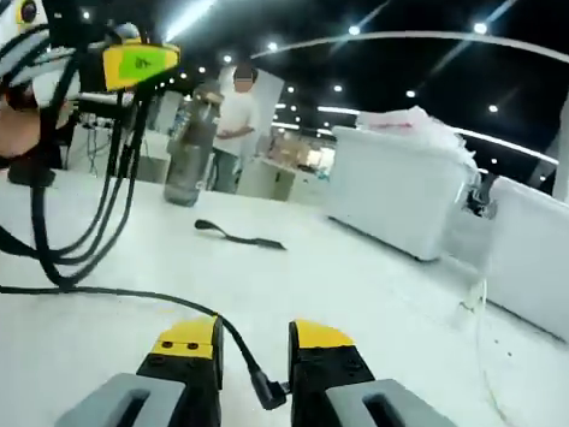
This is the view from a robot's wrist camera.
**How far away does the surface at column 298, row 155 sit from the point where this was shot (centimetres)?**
431.0 cm

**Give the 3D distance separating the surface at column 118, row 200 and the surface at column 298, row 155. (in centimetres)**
409.9 cm

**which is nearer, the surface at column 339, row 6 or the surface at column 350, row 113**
The surface at column 339, row 6

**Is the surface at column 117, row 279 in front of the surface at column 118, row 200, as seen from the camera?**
Yes

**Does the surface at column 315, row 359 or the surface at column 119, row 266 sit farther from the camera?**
The surface at column 119, row 266

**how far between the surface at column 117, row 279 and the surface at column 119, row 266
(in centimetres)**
2.2 cm

